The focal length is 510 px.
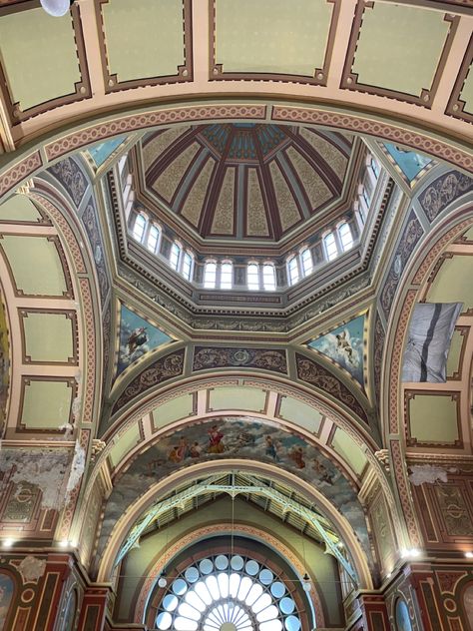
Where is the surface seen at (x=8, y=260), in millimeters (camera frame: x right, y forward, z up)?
(-5576, 12578, 1354)

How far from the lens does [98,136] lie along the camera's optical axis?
792 cm

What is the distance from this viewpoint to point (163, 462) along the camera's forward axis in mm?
17688

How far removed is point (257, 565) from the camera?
2320cm

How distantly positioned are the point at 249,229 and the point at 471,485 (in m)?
11.5

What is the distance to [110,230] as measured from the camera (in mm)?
13930

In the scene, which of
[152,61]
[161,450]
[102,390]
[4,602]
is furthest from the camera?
[161,450]

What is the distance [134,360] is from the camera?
15.6 meters

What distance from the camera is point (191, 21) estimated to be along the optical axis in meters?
7.24

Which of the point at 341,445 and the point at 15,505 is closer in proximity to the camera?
the point at 15,505

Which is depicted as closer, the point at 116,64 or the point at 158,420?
the point at 116,64

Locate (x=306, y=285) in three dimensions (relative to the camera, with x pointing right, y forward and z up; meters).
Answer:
(2.32, 16.97, 1.00)

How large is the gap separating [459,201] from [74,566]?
42.0 ft

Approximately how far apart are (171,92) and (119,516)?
520 inches

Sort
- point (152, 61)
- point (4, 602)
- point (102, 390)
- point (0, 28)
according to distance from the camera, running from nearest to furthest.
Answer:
point (0, 28), point (152, 61), point (4, 602), point (102, 390)

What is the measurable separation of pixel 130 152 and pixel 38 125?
9.13m

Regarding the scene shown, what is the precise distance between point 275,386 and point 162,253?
231 inches

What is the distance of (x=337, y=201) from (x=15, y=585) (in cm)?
1482

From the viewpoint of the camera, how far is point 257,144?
19.7 metres

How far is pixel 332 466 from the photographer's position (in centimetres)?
1770

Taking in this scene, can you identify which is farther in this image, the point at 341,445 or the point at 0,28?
the point at 341,445

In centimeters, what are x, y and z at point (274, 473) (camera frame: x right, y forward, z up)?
(134, 1800, -554)

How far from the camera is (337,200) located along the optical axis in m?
18.1
